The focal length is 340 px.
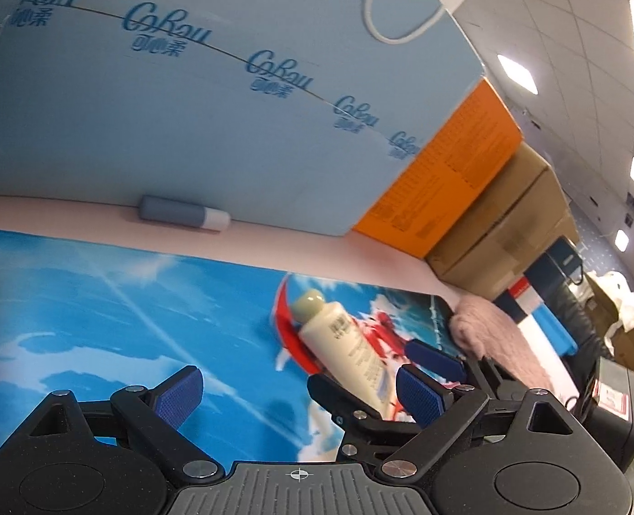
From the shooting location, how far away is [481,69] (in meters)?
0.297

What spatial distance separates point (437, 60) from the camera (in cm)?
26.4

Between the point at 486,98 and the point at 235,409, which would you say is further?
the point at 486,98

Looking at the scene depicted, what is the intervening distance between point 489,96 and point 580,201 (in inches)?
238.41

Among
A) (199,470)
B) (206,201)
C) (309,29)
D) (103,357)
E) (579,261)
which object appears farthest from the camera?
(579,261)

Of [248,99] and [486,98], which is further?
[486,98]

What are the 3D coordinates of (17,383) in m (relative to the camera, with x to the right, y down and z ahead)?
(-0.138, 0.054, 0.102)

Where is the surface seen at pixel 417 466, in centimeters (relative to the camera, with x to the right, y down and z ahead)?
(2.2, 4.4, 6.0)

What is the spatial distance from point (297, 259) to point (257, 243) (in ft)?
0.147

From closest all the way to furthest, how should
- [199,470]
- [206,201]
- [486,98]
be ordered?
[199,470], [206,201], [486,98]

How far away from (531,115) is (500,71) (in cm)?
99.7

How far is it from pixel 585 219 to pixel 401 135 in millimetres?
6219

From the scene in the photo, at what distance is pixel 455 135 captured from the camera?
409 mm

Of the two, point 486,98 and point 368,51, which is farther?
point 486,98

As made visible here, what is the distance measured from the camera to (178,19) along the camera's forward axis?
14.9 cm

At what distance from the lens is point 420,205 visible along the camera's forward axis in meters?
0.479

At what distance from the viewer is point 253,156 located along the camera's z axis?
10.25 inches

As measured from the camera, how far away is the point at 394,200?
1.497 feet

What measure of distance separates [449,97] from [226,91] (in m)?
0.232

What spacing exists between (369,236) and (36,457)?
47.0cm

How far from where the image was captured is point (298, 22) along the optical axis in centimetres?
18.7

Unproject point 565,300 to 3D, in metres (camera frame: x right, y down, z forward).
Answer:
(1.148, 0.167, 1.251)

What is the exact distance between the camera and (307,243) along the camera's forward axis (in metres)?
0.363
